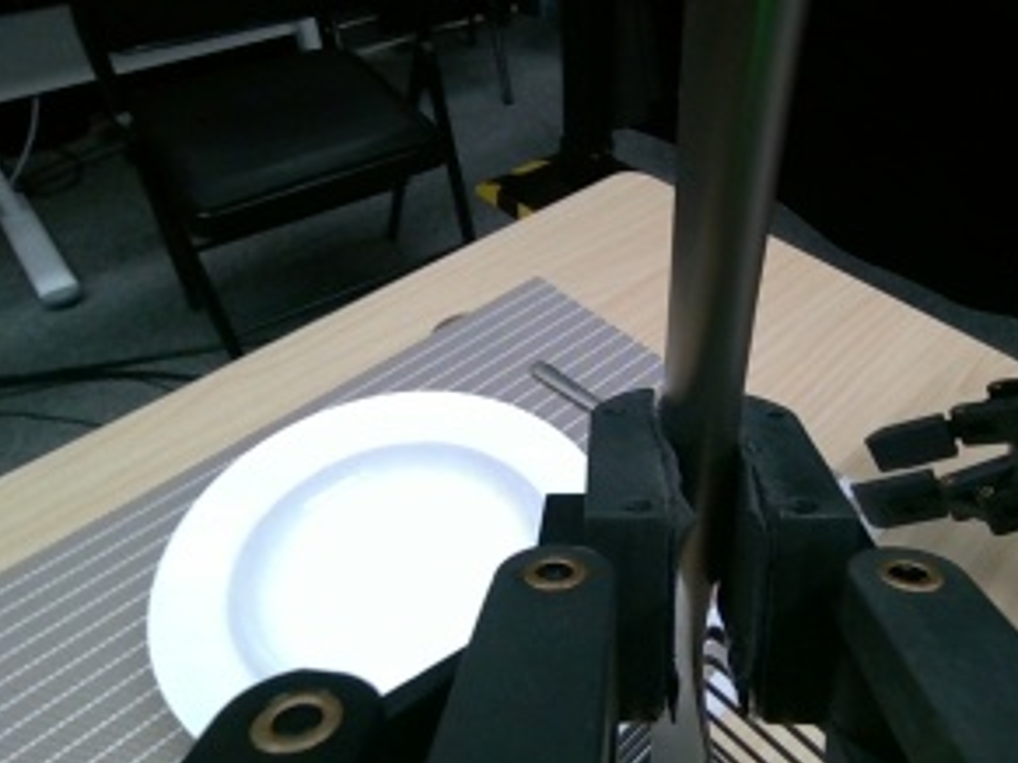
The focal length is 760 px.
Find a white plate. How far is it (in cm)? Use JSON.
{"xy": [341, 544], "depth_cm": 38.5}
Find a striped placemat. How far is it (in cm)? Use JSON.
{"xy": [36, 743], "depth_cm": 32.1}
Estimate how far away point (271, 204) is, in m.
1.053
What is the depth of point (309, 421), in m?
0.406
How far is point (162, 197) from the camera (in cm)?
104.6
